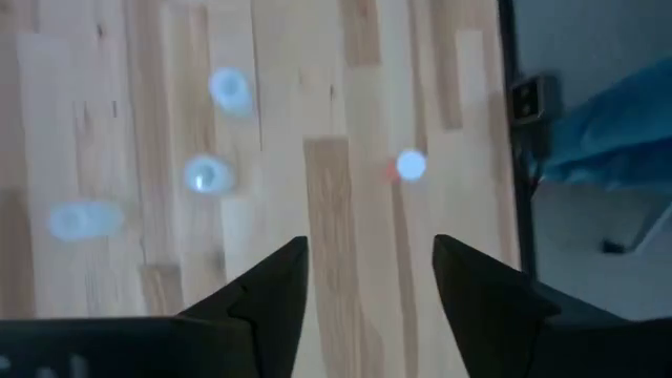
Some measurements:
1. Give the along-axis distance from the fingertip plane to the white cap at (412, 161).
7.9in
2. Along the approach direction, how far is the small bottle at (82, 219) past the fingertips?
5.9in
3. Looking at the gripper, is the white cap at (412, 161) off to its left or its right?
right
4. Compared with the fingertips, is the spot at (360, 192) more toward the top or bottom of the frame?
top
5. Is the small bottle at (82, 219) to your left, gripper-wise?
yes
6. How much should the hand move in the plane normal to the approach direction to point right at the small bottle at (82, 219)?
left by 8.5in; down by 2.2in
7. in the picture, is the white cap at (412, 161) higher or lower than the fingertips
higher
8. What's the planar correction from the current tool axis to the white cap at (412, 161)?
right by 2.1in; down by 0.9in
